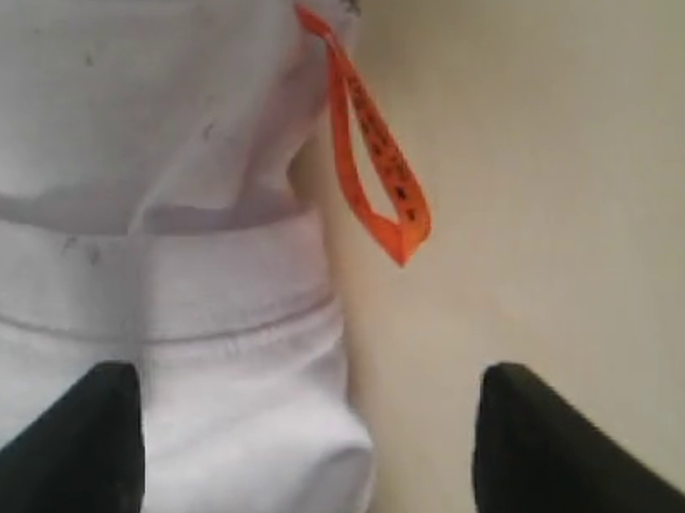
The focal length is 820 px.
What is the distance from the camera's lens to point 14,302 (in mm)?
166

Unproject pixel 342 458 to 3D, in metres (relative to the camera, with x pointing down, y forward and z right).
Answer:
(0.041, 0.170, 0.000)

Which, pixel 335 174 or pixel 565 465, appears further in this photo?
pixel 335 174

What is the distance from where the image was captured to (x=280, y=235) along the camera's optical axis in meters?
0.18

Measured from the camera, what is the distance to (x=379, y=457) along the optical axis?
176 millimetres

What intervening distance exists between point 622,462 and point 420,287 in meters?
0.10

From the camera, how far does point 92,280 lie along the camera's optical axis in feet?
0.55

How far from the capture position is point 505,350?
0.613 ft

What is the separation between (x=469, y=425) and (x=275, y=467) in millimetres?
43

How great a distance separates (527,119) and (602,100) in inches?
0.82

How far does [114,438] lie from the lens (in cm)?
10.3

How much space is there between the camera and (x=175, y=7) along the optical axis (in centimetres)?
18.6

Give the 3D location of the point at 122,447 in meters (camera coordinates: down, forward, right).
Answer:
(0.024, 0.107, -0.028)

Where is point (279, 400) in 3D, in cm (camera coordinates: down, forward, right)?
(3.0, 17.1, -1.3)

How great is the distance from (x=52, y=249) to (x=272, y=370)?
0.05 metres

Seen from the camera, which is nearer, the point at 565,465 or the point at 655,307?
the point at 565,465

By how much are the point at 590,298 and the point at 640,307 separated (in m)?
0.01

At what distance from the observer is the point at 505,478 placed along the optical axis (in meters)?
0.11

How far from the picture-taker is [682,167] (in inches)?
8.14
